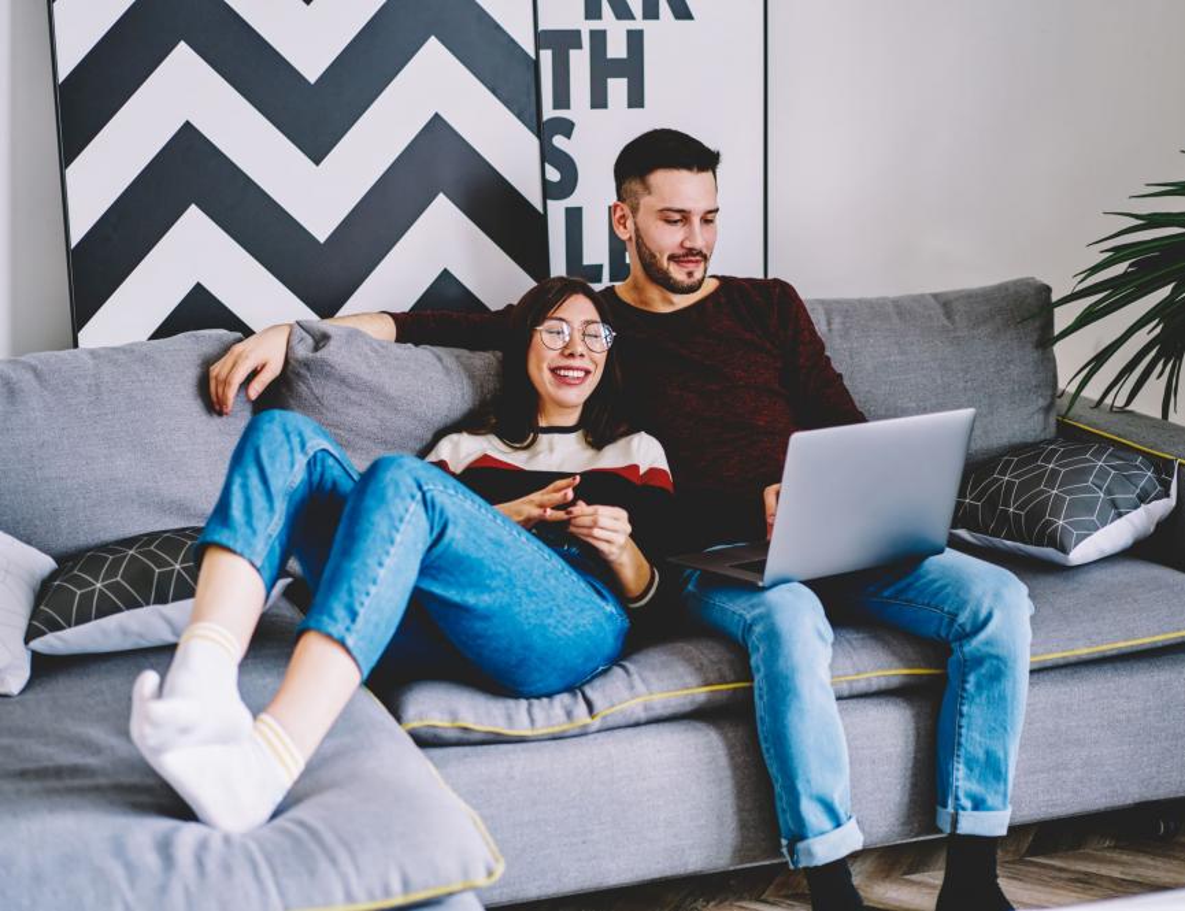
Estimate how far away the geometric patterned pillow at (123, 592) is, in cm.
173.0
